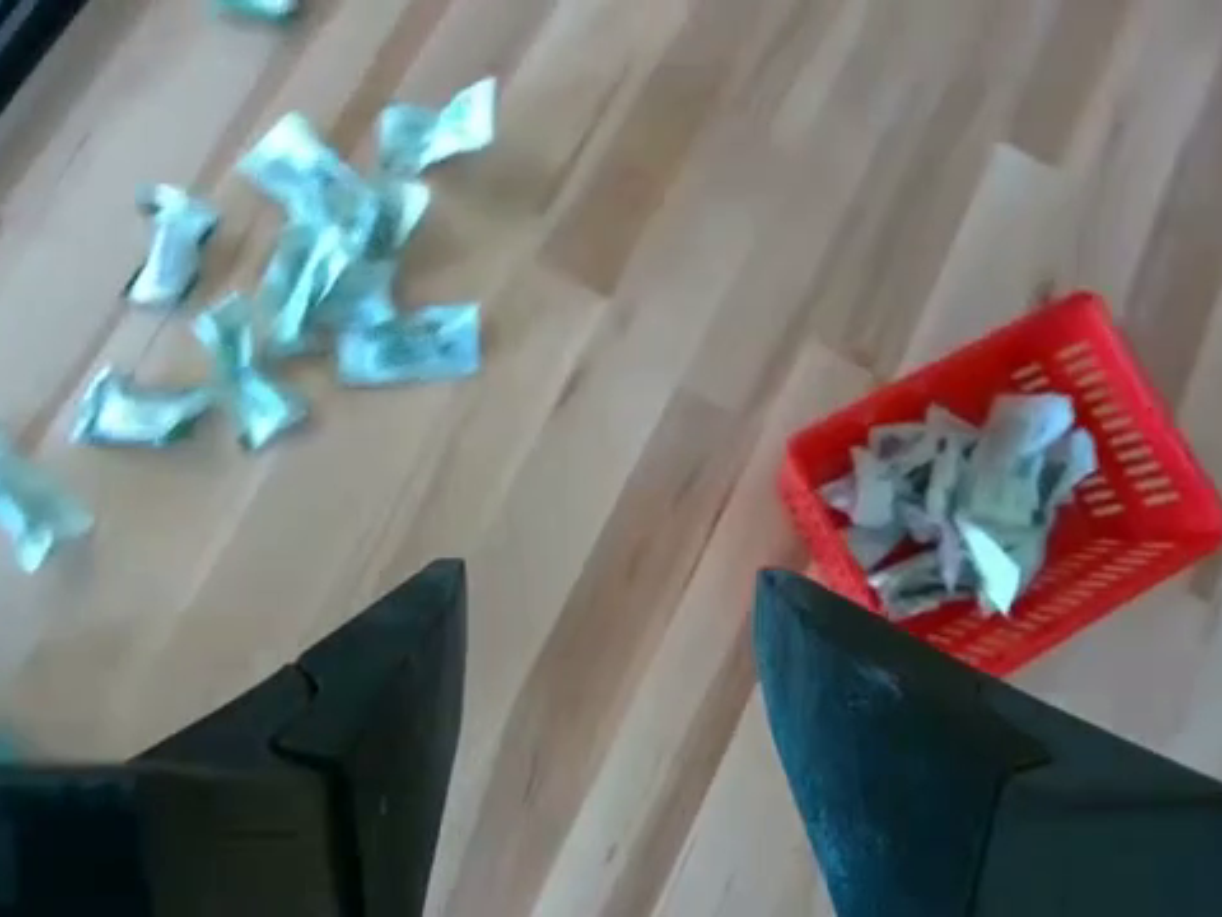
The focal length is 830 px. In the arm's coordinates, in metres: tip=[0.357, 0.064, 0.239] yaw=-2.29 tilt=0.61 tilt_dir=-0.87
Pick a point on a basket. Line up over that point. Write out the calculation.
Basket: at (1144, 520)
Going straight down, the gripper lands at: (516, 655)
Offset right in the image ≈ 0.268 m
Offset up in the image ≈ 0.055 m
Image right, in the arm's axes = (cos(yaw), sin(yaw)) = (cos(-2.29), sin(-2.29)) = (-0.659, -0.752)
Image up, in the arm's axes = (-sin(yaw), cos(yaw)) = (0.752, -0.659)
Move = offset right × image right + offset up × image up = 0.268 × (-0.659, -0.752) + 0.055 × (0.752, -0.659) = (-0.135, -0.238) m
New position = tip + move = (0.357, 0.064) + (-0.135, -0.238) = (0.222, -0.174) m
Length of the move = √((-0.135)² + (-0.238)²) = 0.274 m
Lined up already (within 0.02 m)? 0.274 ≥ 0.02, so no
